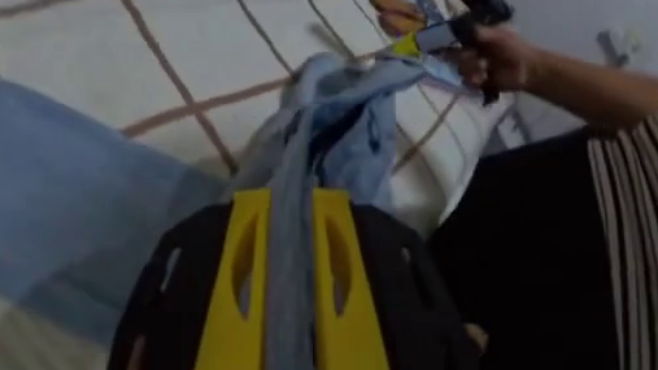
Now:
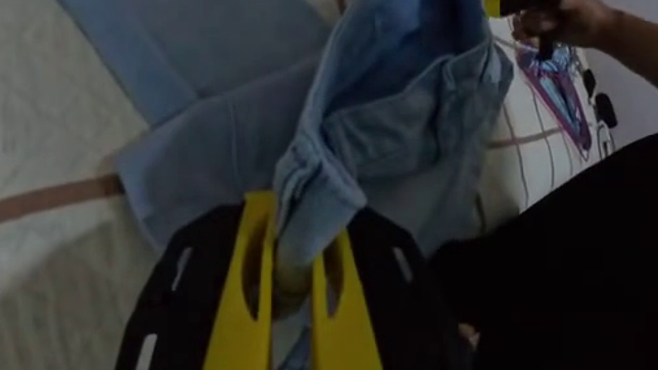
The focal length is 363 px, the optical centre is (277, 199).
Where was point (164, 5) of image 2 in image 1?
[79, 256]
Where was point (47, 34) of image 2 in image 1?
[8, 333]
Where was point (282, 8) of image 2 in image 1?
[170, 189]
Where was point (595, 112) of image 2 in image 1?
hidden
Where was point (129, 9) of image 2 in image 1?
[55, 276]
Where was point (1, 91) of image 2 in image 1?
out of view
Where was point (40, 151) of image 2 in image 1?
out of view
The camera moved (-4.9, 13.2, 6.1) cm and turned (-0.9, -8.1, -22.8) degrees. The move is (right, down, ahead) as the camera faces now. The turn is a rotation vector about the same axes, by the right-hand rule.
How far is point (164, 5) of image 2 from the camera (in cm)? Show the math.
Same point in image 1: (79, 256)
Lens distortion: too large to triangulate
Depth ≈ 25.1 cm
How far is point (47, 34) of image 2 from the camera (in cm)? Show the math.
Same point in image 1: (8, 333)
Lens distortion: too large to triangulate
Depth ≈ 20.6 cm
